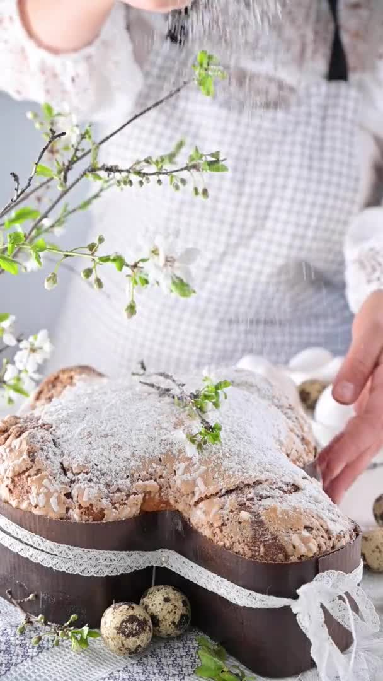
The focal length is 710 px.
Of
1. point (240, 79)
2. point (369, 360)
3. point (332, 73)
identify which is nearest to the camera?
point (369, 360)

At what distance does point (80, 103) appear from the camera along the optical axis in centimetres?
121

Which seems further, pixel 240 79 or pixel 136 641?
pixel 240 79

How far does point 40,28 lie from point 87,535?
33.2 inches

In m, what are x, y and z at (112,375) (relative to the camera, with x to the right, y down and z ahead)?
(-0.15, 0.07, 1.38)

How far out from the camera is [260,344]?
4.45ft

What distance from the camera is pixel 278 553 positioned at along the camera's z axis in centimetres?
52

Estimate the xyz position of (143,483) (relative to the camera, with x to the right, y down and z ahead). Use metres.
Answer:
(-0.04, 0.12, 0.58)

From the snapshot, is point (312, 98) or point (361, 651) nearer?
point (361, 651)

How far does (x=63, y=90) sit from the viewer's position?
3.91ft

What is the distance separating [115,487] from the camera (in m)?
0.58

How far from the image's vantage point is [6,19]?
1.08 metres

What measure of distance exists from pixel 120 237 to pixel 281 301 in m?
0.33

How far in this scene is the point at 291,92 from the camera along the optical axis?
1.25 m

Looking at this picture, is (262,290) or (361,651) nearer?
(361,651)

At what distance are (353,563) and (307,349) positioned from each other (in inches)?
26.5

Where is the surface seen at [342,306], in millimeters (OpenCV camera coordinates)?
(295, -67, 1381)

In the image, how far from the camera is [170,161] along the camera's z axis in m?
0.61

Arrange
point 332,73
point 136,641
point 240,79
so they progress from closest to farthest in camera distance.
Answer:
point 136,641, point 240,79, point 332,73

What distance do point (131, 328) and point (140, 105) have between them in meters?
0.41

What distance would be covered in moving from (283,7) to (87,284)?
64 centimetres

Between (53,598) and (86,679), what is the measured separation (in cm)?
8

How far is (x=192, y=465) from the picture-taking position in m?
0.59
